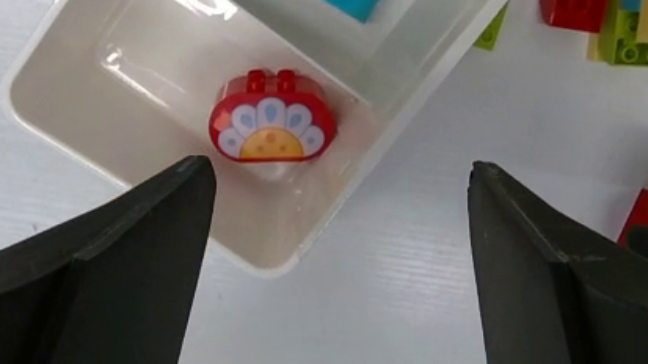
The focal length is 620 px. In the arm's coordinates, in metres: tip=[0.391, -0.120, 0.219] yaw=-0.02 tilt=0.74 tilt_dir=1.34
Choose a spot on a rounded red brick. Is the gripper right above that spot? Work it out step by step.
Rounded red brick: pixel (271, 122)
Spot straight below the gripper: (285, 82)
Error right in the picture ≈ -0.008 m
Error up in the picture ≈ -0.020 m
Picture right, in the arm's axes = (cos(yaw), sin(yaw)) = (cos(-0.02), sin(-0.02)) = (1.000, -0.020)
Picture up, in the arm's axes = (-sin(yaw), cos(yaw)) = (0.020, 1.000)
Move = error right × picture right + error up × picture up = -0.008 × (1.000, -0.020) + (-0.020) × (0.020, 1.000) = (-0.008, -0.020) m
Target = tip + move = (0.391, -0.120) + (-0.008, -0.020) = (0.383, -0.140) m
Length of the move = √((-0.008)² + (-0.020)²) = 0.022 m
Lined up (within 0.02 m)? 0.022 ≥ 0.02, so no
